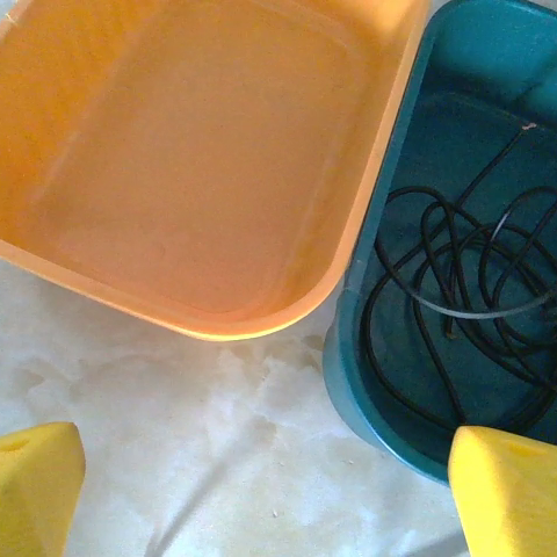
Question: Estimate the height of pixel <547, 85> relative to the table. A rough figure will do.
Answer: About 3 cm

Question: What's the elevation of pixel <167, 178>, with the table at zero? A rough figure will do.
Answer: About 0 cm

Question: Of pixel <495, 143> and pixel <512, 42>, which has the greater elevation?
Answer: Pixel <512, 42>

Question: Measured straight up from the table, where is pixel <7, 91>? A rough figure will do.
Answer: About 5 cm

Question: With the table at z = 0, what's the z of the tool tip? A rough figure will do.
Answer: About 12 cm

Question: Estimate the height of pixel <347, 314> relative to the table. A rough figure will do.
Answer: About 7 cm

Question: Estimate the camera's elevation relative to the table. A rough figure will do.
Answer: About 22 cm

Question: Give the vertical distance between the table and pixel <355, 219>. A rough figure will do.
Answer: About 7 cm

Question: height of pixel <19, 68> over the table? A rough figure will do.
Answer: About 5 cm

